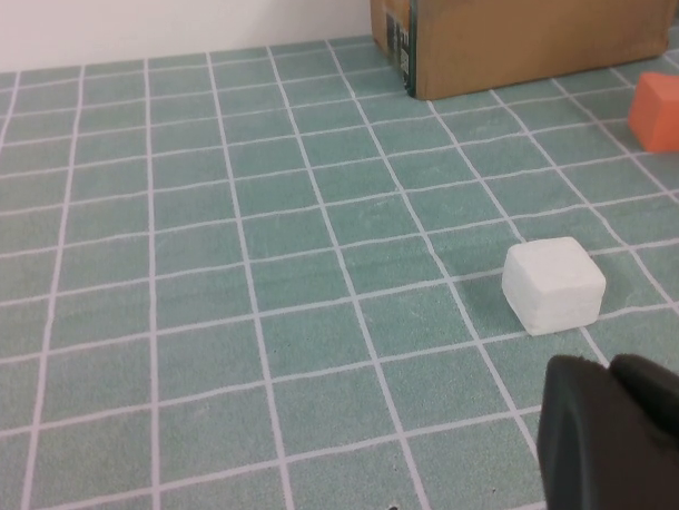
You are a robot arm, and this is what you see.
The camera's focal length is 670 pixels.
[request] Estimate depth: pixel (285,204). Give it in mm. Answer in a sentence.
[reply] Seen from the camera, pixel (285,204) lies at a depth of 410 millimetres.
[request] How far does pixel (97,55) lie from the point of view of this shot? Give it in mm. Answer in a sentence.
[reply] The depth of pixel (97,55) is 564 millimetres.
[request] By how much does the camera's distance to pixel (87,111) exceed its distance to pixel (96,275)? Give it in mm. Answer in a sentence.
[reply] Pixel (87,111) is farther from the camera than pixel (96,275) by 139 millimetres.
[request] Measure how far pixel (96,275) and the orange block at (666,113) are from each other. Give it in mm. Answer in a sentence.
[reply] Going straight from pixel (96,275) to the orange block at (666,113) covers 345 millimetres.
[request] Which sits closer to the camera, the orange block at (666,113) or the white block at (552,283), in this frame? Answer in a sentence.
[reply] For the orange block at (666,113) versus the white block at (552,283), closer to the camera is the white block.
